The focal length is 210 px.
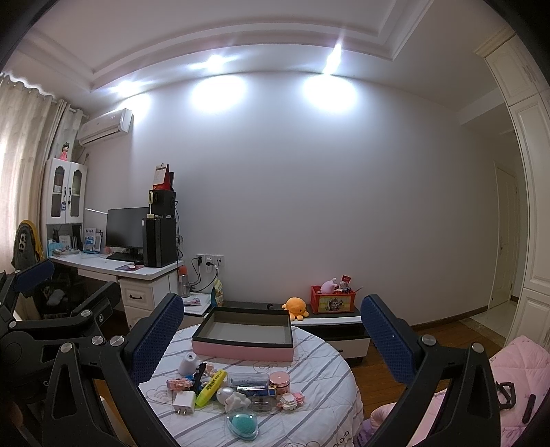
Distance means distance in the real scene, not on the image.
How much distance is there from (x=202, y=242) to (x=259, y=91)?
1.442 metres

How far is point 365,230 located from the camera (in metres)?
1.654

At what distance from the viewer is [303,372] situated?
44.1cm

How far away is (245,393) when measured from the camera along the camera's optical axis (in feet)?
1.092

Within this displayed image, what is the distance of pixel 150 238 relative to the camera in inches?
53.27

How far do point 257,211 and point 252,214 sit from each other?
0.045 meters

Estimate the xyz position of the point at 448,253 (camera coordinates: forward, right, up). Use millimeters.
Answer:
(1635, 1852, -193)

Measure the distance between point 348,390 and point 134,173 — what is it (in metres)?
2.209

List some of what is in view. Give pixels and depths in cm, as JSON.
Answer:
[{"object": "white charger", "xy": [183, 400], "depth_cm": 29.5}]

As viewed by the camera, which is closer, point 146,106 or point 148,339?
point 148,339

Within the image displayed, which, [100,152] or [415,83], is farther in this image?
[100,152]

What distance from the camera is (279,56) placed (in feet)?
4.547

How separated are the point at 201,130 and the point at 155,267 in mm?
1212

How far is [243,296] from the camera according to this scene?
1701mm

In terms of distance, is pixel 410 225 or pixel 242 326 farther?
pixel 410 225

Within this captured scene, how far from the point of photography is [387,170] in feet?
5.321

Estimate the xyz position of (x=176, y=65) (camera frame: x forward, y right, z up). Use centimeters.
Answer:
(135.8, -88.2, 158.6)

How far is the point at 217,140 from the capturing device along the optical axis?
1.647 metres
